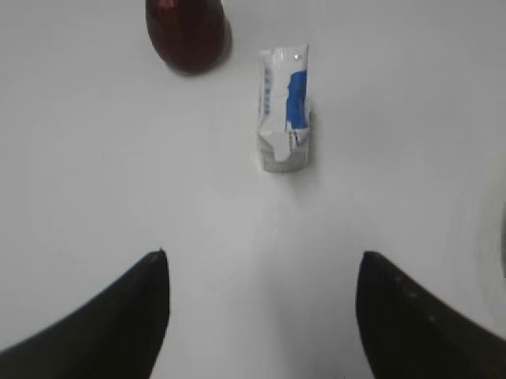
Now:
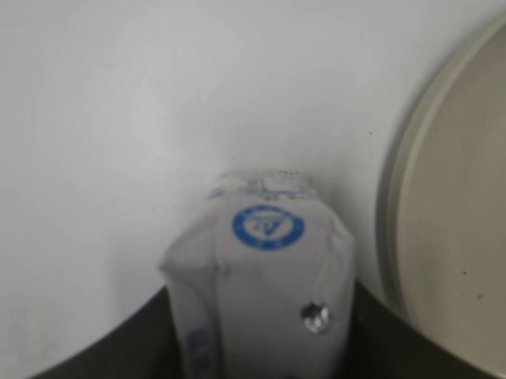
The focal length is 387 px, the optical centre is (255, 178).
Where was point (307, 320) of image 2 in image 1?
moved
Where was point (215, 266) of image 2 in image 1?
moved
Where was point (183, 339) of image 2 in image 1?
on the gripper
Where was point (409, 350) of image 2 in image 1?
on the gripper
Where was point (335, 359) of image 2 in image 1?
on the gripper
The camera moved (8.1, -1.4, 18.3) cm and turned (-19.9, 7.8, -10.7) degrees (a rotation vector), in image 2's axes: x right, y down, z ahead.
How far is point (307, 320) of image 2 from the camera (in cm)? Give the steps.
Match in image 1: it moved, so can't triangulate
Depth by eye: about 6.7 cm
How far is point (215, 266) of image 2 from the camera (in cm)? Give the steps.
Match in image 1: it moved, so can't triangulate
Depth by eye: about 7.0 cm
